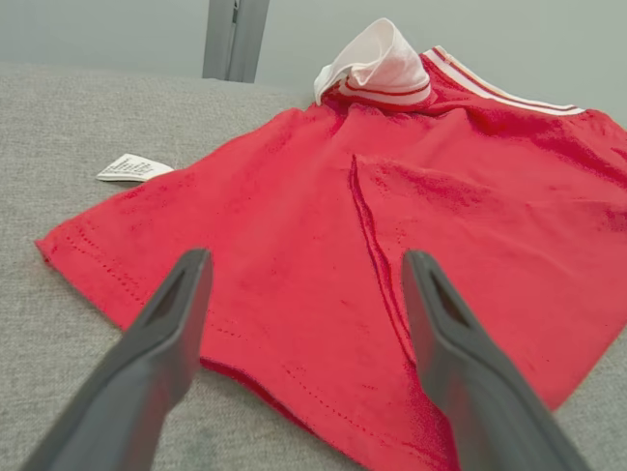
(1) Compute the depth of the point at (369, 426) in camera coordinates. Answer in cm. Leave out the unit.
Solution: 15.6
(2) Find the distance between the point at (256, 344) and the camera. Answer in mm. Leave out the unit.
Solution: 162
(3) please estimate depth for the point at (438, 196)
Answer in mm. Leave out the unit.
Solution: 260
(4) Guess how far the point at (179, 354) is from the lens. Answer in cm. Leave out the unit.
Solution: 8.1
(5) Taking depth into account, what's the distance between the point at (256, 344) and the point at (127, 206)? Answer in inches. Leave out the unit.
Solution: 3.2
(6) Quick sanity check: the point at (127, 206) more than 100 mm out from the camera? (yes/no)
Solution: yes
